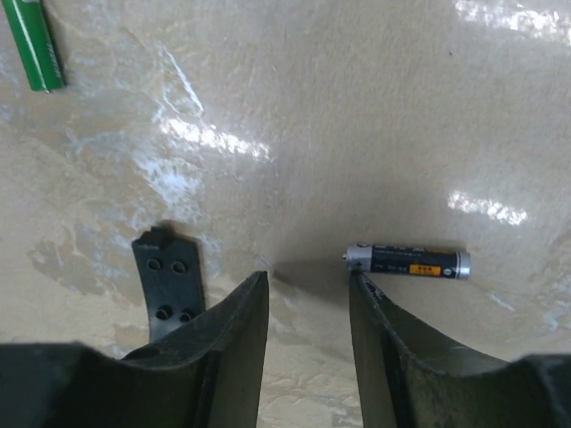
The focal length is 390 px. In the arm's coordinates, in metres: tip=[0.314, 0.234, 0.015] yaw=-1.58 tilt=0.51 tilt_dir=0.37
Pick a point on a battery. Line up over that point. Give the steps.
Battery: at (371, 258)
Going straight down, the gripper lands at: (310, 273)
Offset right in the image: about 0.024 m
Offset up in the image: about 0.011 m
Image right, in the arm's axes = (cos(yaw), sin(yaw)) = (cos(-1.58), sin(-1.58)) = (-0.009, -1.000)
Image up, in the arm's axes = (-sin(yaw), cos(yaw)) = (1.000, -0.009)
Move = offset right * image right + offset up * image up = 0.024 * (-0.009, -1.000) + 0.011 * (1.000, -0.009) = (0.011, -0.024) m
Target = tip + move = (0.314, 0.234) + (0.011, -0.024) = (0.325, 0.210) m
Distance to move = sqrt(0.011^2 + (-0.024)^2) = 0.026 m
Lined up before moving (within 0.02 m)? 0.026 >= 0.02, so no
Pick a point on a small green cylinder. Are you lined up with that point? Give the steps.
Small green cylinder: at (21, 2)
Going straight down, the gripper lands at: (310, 273)
Offset right in the image: about -0.089 m
Offset up in the image: about 0.093 m
Image right, in the arm's axes = (cos(yaw), sin(yaw)) = (cos(-1.58), sin(-1.58)) = (-0.009, -1.000)
Image up, in the arm's axes = (-sin(yaw), cos(yaw)) = (1.000, -0.009)
Move = offset right * image right + offset up * image up = -0.089 * (-0.009, -1.000) + 0.093 * (1.000, -0.009) = (0.094, 0.088) m
Target = tip + move = (0.314, 0.234) + (0.094, 0.088) = (0.408, 0.322) m
Distance to move = sqrt(0.094^2 + 0.088^2) = 0.129 m
Lined up (within 0.02 m)? 0.129 >= 0.02, so no
